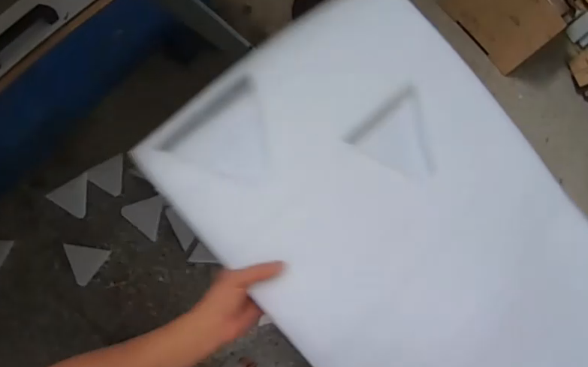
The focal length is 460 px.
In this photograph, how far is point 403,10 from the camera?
28.26 inches

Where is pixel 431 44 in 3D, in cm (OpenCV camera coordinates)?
(23.0, -22.6, 71.1)

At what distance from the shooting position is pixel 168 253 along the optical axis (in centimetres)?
148.0

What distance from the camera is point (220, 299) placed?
536 millimetres

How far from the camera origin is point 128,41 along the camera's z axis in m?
1.550

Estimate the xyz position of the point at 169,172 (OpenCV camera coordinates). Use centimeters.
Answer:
(-15.6, -1.5, 56.8)

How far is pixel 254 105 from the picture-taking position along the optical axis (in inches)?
24.40

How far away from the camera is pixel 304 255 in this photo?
0.576 m

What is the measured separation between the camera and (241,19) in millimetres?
1763

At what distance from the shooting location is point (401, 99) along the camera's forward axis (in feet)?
2.214

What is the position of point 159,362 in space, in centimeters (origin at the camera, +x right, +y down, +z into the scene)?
(-14.6, 20.1, 47.3)

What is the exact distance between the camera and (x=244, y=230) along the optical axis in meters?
0.571
